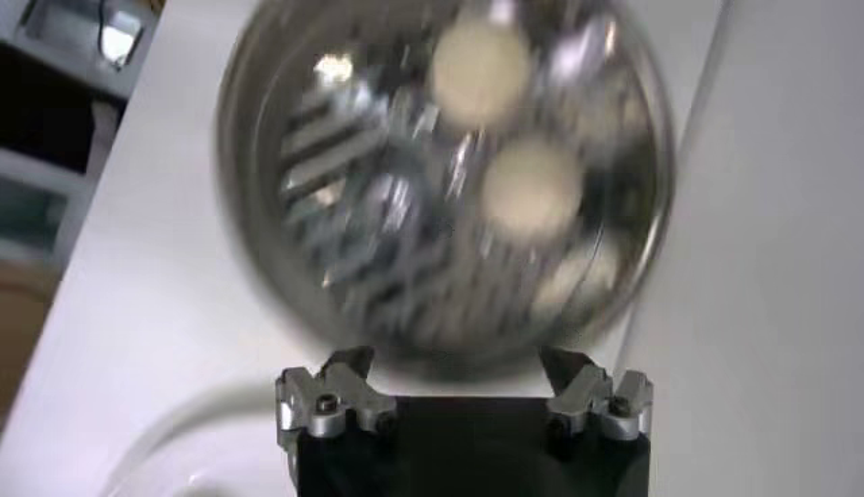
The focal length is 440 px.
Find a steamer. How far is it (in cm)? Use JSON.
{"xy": [338, 203], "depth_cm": 33.2}
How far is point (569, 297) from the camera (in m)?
0.31
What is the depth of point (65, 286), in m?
0.42
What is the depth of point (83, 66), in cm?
91.7
